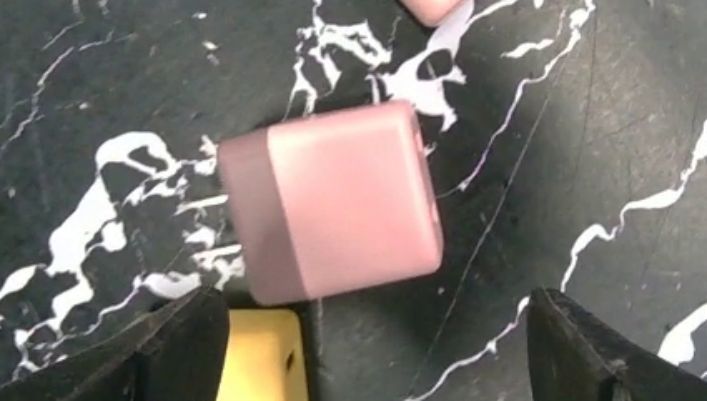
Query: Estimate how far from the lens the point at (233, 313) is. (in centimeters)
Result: Approximately 19.3 cm.
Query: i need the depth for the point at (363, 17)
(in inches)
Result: Approximately 7.1 in.
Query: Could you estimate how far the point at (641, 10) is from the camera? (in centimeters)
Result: Approximately 16.8 cm.
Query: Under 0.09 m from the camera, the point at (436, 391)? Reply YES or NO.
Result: NO.
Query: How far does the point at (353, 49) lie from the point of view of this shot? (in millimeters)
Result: Approximately 182 mm.
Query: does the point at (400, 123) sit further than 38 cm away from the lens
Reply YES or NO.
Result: NO.
